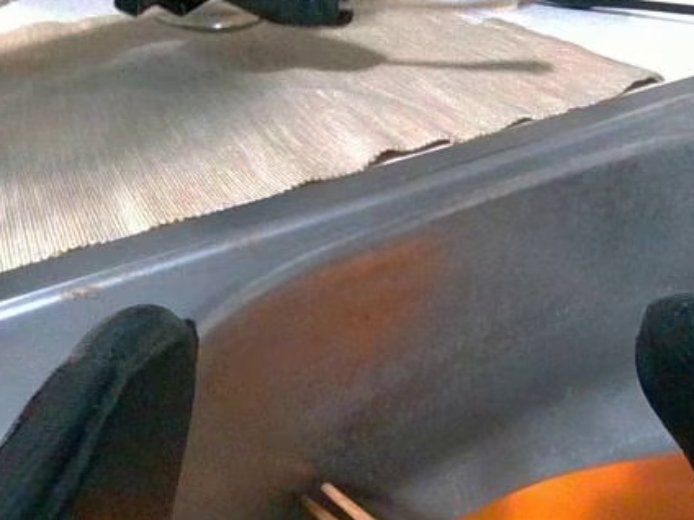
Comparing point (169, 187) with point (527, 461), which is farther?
point (527, 461)

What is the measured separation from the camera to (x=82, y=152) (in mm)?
288

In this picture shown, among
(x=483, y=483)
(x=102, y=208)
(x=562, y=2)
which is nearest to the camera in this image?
(x=102, y=208)

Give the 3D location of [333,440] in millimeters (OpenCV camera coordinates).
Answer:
(-6, 70, 254)

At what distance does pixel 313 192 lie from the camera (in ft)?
0.82

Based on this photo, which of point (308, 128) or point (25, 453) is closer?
point (25, 453)

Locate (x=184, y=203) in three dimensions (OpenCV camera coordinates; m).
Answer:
(-0.061, -0.021, 0.246)

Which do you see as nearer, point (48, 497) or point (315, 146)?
point (48, 497)

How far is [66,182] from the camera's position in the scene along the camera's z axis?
0.27 meters

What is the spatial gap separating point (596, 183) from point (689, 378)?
8.35 inches

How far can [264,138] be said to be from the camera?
0.29 meters

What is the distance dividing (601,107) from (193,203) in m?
0.20

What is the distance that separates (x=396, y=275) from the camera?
0.807ft

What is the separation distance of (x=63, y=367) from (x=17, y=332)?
12.7 centimetres

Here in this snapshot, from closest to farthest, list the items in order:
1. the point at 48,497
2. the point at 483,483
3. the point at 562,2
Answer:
1. the point at 48,497
2. the point at 483,483
3. the point at 562,2

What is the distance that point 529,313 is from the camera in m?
0.30

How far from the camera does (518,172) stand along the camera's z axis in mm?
266

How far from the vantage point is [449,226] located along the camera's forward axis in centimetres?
25.2

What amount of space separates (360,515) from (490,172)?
143 millimetres

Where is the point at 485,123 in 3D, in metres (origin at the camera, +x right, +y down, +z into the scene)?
(0.062, -0.063, 0.297)

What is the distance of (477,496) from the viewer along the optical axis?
0.28 meters

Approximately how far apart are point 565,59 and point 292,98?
6.08 inches

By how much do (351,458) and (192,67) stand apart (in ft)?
0.78
